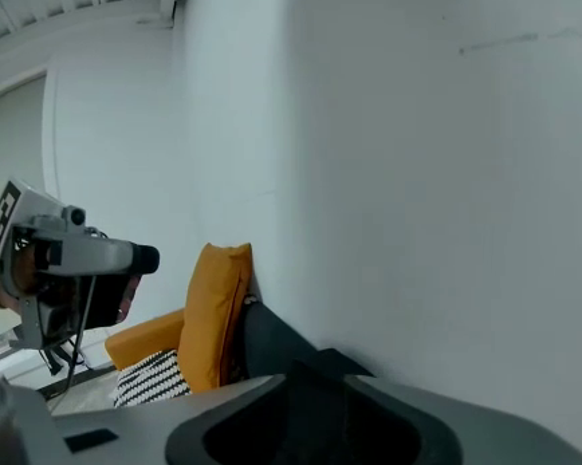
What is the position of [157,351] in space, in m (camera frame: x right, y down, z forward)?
(-0.631, 0.513, 0.756)

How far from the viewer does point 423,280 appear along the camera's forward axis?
14.4cm

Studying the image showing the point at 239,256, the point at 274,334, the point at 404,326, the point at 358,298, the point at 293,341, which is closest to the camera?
the point at 404,326

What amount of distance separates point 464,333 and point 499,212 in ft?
0.318

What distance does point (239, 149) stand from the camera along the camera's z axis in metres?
0.447

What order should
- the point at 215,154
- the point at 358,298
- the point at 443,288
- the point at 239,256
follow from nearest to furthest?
the point at 443,288 → the point at 358,298 → the point at 239,256 → the point at 215,154

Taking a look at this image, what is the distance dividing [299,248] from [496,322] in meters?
0.265

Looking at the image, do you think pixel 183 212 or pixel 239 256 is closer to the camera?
pixel 239 256

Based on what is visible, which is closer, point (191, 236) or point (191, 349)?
point (191, 349)

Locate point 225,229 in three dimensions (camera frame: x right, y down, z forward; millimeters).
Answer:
(-225, -12, 702)

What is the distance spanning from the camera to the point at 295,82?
24.3 cm

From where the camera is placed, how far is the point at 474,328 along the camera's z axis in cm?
10.4

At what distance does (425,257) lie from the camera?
0.140m

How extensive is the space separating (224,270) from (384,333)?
44.1cm

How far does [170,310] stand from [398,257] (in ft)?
5.226

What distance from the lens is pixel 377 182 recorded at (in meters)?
0.172

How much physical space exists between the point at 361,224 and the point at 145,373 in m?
0.999

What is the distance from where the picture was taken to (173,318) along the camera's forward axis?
0.834 meters

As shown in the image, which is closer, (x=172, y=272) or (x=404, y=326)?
(x=404, y=326)

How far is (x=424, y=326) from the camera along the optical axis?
0.477ft

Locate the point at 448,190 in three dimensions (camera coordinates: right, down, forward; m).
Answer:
(0.108, -0.033, 0.117)

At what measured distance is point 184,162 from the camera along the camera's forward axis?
4.336 ft

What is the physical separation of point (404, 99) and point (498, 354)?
20.9cm
